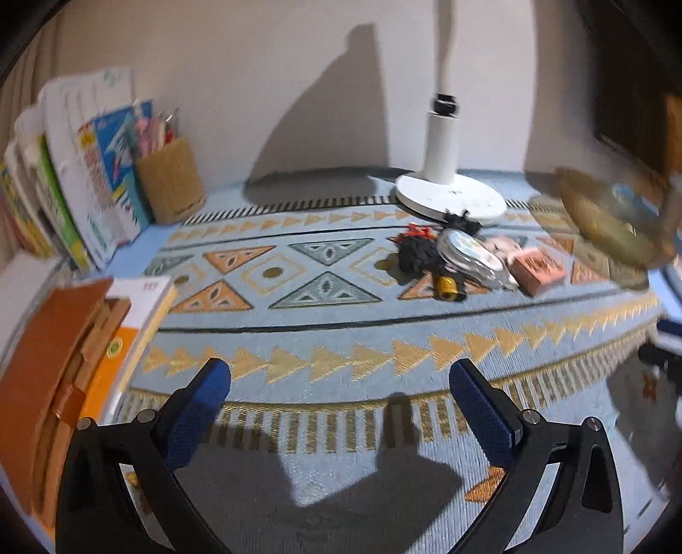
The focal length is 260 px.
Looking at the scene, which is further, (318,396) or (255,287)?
(255,287)

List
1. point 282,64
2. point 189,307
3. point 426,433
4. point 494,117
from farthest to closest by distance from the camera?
point 494,117 > point 282,64 > point 189,307 > point 426,433

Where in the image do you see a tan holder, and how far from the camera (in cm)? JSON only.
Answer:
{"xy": [171, 183], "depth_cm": 30.1}

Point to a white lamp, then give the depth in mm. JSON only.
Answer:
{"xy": [443, 149], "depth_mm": 298}

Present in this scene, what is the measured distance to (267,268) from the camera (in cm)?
23.5

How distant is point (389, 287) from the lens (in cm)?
20.8

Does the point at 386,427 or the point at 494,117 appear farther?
the point at 494,117

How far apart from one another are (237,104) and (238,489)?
0.45 m

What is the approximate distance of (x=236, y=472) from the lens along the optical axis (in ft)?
0.35

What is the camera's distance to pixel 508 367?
143 millimetres

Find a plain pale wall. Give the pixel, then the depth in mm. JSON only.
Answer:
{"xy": [256, 85], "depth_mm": 296}

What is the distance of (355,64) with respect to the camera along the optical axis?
0.922ft

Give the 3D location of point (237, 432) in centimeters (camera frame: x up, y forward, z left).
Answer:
(-8.5, 12.6, 5.8)

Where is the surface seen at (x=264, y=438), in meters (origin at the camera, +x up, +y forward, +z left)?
(-0.085, 0.123, 0.041)

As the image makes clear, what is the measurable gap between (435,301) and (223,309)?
169mm

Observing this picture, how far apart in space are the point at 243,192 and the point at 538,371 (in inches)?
17.16

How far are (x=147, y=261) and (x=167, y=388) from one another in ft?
0.66

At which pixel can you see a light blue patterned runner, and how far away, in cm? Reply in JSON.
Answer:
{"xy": [333, 324], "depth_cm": 18.4}

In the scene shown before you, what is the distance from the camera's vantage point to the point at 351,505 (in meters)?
0.10

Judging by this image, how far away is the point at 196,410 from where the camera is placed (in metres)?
0.07

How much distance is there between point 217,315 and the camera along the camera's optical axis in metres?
0.19
